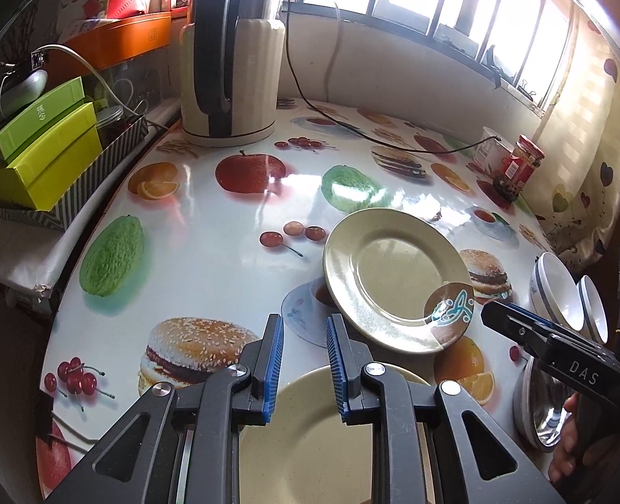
Q: Do you think the point at (332, 205) or the point at (457, 374) is closer to the camera?
A: point at (457, 374)
Q: Next: the point at (480, 393) or the electric kettle near (231, 64), which is closer to the camera?
A: point at (480, 393)
Q: Distance of the striped tray near (100, 172) from the lens? Give it in cm.
A: 23.1
Q: What's the as-the-crow-flies distance from the electric kettle near (231, 64) to the striped tray near (100, 172)? Give it in cm.
A: 21.9
Q: How far is the point at (303, 456) from where the picture was taken? Give it in cm.
A: 12.1
Q: How far from the camera would you say the point at (485, 158) is? Give it in cm.
A: 41.9
Q: The point at (451, 193) or the point at (379, 108): which one is nearer the camera?
A: point at (451, 193)
